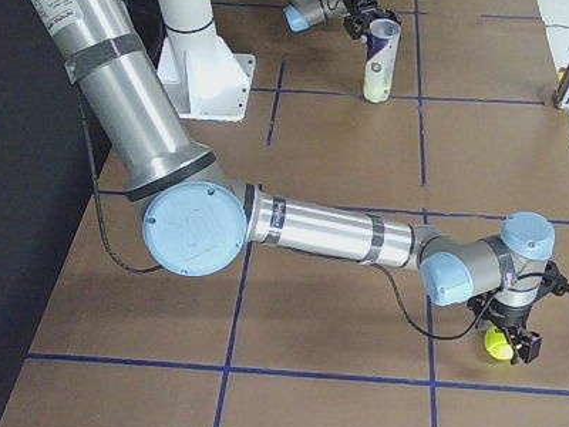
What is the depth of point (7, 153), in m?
1.06
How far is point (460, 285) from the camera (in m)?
0.74
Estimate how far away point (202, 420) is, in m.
0.97
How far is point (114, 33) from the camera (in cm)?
57.0
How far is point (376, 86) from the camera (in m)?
1.40
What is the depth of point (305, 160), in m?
1.34
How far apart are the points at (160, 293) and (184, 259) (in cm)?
55.2
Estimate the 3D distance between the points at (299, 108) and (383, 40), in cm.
29.3
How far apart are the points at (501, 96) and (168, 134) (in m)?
1.13
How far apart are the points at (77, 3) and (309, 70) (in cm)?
103.0
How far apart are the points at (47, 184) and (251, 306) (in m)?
0.58
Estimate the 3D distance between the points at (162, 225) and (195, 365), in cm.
52.0
